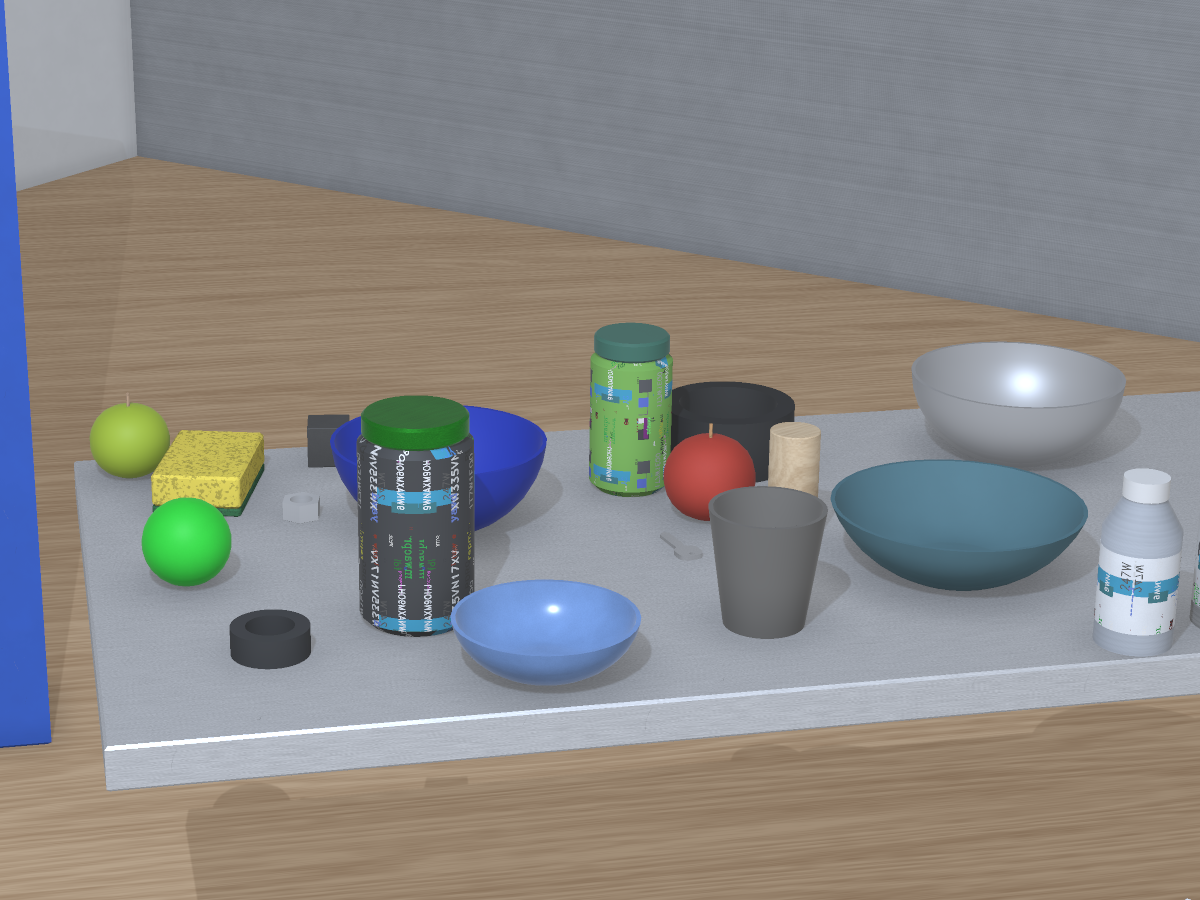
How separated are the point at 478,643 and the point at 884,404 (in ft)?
8.82

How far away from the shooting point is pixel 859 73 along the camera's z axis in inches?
187.94

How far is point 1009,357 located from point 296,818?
44.41 inches

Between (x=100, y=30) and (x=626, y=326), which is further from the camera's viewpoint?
(x=100, y=30)

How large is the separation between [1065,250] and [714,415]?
8.959 ft

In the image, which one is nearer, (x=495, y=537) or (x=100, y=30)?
(x=495, y=537)

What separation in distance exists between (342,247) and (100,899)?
2517mm

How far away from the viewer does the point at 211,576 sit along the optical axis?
1767 mm

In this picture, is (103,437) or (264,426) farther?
(264,426)

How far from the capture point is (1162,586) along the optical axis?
167.9 cm

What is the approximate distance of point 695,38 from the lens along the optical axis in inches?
194.16

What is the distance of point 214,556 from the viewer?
1.76 m

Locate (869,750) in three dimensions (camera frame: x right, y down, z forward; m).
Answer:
(0.317, 0.353, 3.061)

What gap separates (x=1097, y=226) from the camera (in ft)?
15.14

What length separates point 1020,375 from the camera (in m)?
2.11

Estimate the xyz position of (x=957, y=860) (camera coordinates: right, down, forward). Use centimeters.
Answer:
(38.6, 44.3, 281.6)

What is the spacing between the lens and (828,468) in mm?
2015
